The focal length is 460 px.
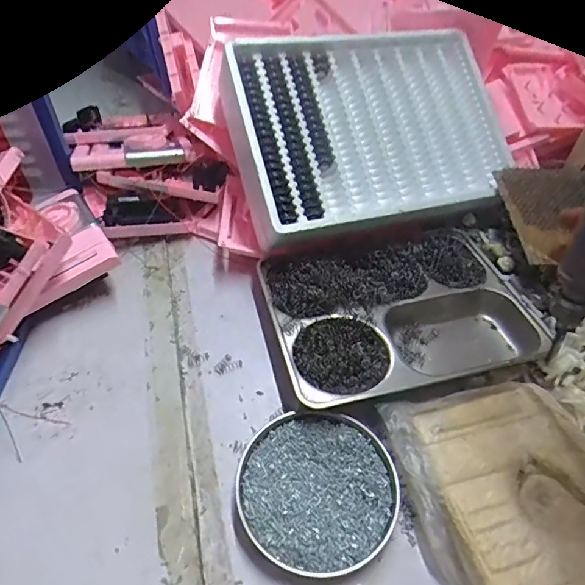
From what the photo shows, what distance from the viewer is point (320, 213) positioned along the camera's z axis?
541 mm

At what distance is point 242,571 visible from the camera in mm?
366

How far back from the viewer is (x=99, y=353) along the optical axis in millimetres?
500

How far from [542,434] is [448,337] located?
0.466ft

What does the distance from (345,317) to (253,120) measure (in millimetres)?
255

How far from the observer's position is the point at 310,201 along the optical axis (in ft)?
1.77

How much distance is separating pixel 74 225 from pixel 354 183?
0.34m

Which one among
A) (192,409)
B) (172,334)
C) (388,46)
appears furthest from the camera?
(388,46)

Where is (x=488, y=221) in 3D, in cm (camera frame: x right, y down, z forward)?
(26.4, -9.6, 61.5)

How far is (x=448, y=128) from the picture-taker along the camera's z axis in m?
0.63

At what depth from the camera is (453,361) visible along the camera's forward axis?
507 mm

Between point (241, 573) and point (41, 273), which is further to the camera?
point (41, 273)

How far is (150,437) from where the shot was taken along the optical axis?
17.05 inches

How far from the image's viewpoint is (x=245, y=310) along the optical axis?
0.56m

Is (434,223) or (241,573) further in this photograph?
(434,223)

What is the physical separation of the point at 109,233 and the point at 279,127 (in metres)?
0.25

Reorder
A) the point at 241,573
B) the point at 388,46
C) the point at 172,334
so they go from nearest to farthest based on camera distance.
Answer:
the point at 241,573
the point at 172,334
the point at 388,46

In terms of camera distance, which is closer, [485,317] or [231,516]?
[231,516]

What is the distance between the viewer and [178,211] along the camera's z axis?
2.093 ft

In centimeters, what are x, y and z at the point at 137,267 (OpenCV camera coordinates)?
(-19.7, -3.2, 58.1)

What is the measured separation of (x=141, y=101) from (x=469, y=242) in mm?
656

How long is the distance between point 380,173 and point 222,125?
0.22 metres

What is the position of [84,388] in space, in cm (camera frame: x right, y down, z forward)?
(-21.3, 9.8, 46.8)
